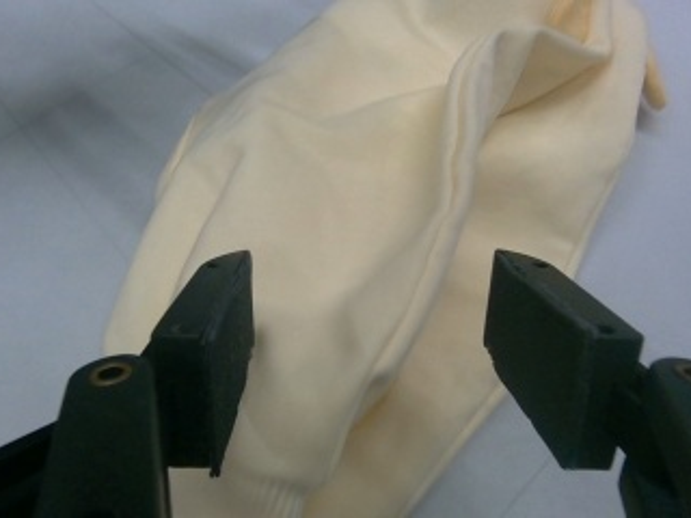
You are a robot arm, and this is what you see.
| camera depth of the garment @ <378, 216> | 17.3 cm |
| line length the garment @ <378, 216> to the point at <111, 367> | 12.0 cm |
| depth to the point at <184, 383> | 7.0 cm |
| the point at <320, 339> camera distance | 14.9 cm |
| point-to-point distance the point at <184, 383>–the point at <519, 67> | 17.5 cm |
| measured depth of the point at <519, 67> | 18.6 cm |
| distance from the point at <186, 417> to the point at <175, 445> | 0.5 cm |
